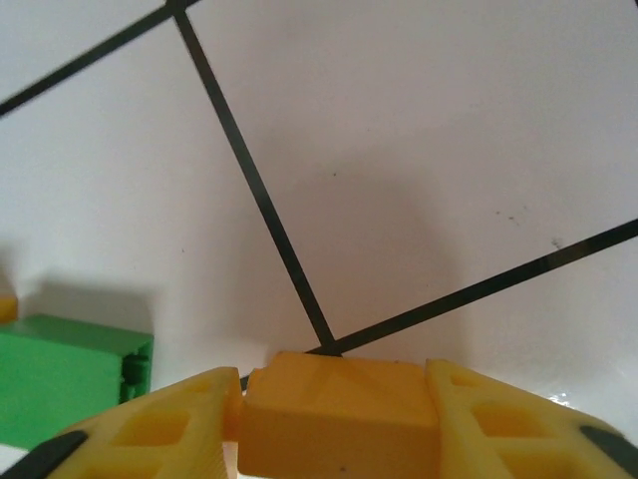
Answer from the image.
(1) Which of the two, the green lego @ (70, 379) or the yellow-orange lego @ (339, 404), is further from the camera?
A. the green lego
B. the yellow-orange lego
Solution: A. the green lego
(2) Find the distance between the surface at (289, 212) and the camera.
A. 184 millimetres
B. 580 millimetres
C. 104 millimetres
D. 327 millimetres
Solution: C. 104 millimetres
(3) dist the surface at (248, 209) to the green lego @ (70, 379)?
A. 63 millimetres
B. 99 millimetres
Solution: A. 63 millimetres
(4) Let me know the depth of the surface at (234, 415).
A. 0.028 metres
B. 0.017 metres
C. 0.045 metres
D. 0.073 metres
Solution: D. 0.073 metres
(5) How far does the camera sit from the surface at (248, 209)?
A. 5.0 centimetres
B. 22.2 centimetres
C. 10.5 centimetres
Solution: C. 10.5 centimetres
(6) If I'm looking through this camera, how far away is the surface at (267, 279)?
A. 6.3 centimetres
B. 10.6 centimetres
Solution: B. 10.6 centimetres
